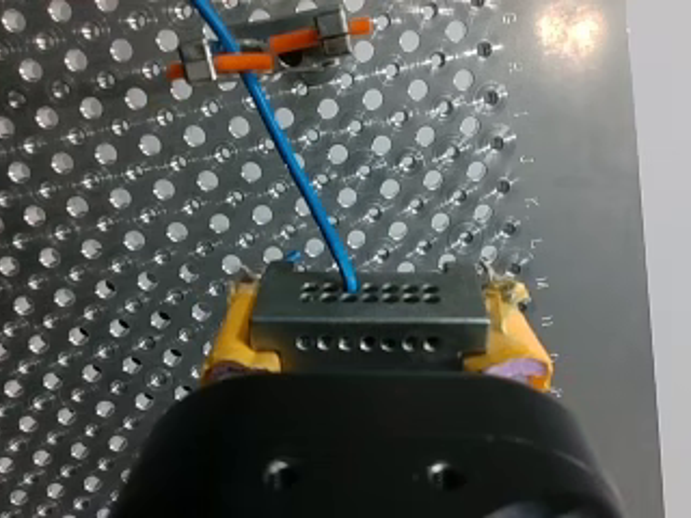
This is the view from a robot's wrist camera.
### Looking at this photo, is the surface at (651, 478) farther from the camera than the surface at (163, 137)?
yes

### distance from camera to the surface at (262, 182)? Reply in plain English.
About 31 cm.

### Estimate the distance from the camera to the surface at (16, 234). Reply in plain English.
Somewhere near 31 cm.

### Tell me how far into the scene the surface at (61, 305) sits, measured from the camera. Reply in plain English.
Maybe 32 cm.

